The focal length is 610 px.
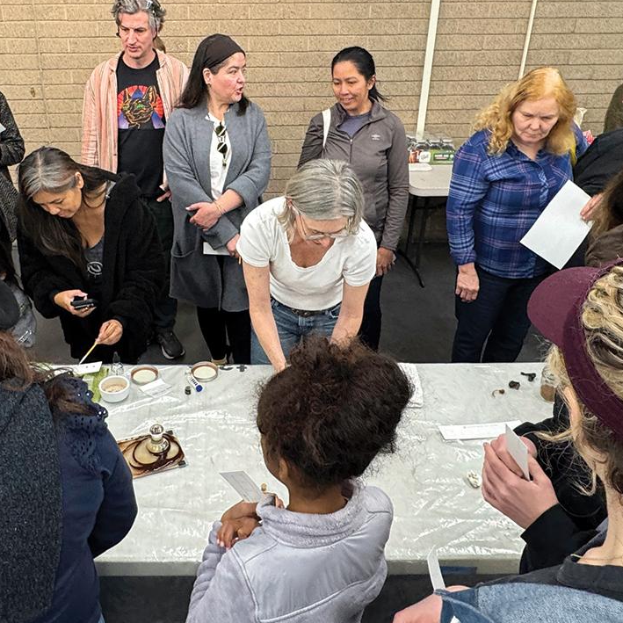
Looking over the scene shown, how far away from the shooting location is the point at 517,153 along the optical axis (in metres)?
2.45

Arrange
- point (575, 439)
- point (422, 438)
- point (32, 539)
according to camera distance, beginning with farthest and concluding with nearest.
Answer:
point (422, 438) > point (32, 539) > point (575, 439)

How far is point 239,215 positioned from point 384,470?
1.59 metres

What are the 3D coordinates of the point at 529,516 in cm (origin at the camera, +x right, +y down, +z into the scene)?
(42, 39, 120)

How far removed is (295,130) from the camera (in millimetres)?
4520

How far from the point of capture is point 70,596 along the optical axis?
111 cm

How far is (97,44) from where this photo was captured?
4.09 metres

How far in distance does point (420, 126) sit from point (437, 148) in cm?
36

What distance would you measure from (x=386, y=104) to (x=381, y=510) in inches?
150

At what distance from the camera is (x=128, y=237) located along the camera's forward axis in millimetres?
2339

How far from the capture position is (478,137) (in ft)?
8.29

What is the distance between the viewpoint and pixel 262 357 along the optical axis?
2372mm

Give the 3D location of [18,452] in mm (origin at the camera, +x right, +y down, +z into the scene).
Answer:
(-470, 226, 958)

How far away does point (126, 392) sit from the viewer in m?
1.98

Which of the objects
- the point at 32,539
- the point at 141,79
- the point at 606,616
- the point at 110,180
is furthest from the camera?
the point at 141,79

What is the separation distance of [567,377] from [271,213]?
4.59 ft

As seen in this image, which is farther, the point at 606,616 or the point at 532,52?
the point at 532,52

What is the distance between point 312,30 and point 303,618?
157 inches

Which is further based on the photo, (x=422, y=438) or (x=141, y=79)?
(x=141, y=79)

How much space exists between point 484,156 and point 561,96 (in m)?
0.35

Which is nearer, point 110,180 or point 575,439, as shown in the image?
point 575,439

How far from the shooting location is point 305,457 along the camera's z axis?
41.8 inches

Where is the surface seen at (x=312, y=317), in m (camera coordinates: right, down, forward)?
(0.00, 0.02, 2.28)
